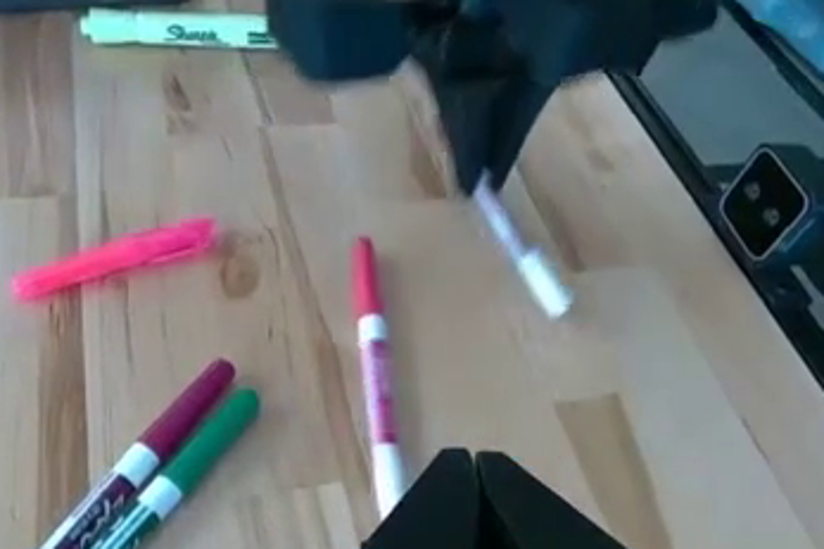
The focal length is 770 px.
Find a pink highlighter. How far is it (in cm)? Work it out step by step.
Position in the image: (174, 243)
Opposite edges: (12, 285), (211, 232)
Apparent span = √((211 - 12)² + (285 - 232)²) = 206 px
Real span ≈ 8.3 cm
Distance = focal length · real span / apparent span = 770 · 8.3 / 206 = 31.0 cm
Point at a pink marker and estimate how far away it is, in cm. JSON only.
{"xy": [374, 390], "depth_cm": 30.5}
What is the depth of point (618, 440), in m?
0.316
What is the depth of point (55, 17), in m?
0.431
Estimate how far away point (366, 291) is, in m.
0.335
